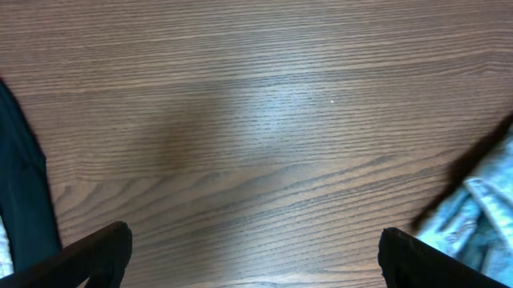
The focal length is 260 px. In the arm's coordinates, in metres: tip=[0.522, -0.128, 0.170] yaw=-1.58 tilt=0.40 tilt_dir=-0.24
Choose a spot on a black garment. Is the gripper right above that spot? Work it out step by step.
Black garment: at (26, 203)
Spot straight below the gripper: (240, 165)
Gap right in the image ~ -0.205 m
Gap up in the image ~ -0.035 m
Image right, in the arm's axes = (cos(yaw), sin(yaw)) = (cos(-1.58), sin(-1.58)) = (-0.009, -1.000)
Image up, in the arm's axes = (-sin(yaw), cos(yaw)) = (1.000, -0.009)
Move = gap right * image right + gap up * image up = -0.205 * (-0.009, -1.000) + (-0.035) * (1.000, -0.009) = (-0.033, 0.205) m
New position = tip + move = (0.522, -0.128) + (-0.033, 0.205) = (0.489, 0.077) m
Length of the move = sqrt((-0.033)**2 + 0.205**2) = 0.208 m
Lined up (within 0.02 m)? 0.208 >= 0.02, so no
